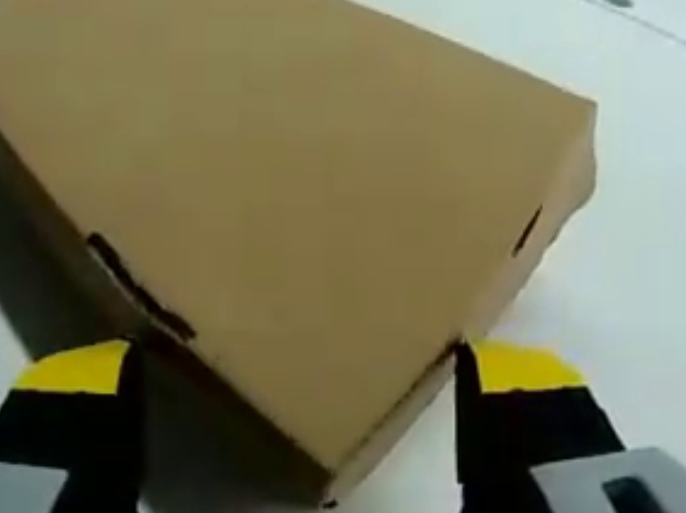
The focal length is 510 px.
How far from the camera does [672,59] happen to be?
0.365m

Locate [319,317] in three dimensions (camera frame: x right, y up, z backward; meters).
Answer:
(-0.005, -0.014, -0.114)

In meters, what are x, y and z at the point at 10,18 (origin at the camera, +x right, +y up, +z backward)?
(-0.153, 0.101, -0.180)

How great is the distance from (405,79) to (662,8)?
464 millimetres

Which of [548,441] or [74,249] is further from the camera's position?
[74,249]

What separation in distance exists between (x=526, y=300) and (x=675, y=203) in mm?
129

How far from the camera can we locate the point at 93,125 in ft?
0.473

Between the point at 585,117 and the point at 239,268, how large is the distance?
0.403 feet

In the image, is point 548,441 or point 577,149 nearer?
point 548,441

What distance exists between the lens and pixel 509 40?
36.3cm

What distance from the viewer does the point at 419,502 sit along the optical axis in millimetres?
174

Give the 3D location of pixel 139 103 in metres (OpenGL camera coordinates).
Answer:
(-0.066, 0.048, -0.150)

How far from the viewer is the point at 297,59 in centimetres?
16.6

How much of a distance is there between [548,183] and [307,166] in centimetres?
6.9

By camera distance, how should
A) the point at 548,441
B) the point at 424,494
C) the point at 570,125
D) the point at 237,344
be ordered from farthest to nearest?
the point at 424,494 > the point at 570,125 > the point at 237,344 > the point at 548,441

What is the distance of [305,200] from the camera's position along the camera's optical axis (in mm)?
131

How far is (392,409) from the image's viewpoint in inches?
4.13

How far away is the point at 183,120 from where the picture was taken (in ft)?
0.481

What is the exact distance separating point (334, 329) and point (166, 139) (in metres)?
0.076

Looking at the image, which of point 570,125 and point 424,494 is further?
point 424,494

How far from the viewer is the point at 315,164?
0.138 meters

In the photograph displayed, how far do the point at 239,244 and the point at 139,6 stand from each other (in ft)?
0.441

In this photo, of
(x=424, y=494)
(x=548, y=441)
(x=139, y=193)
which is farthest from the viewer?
(x=424, y=494)
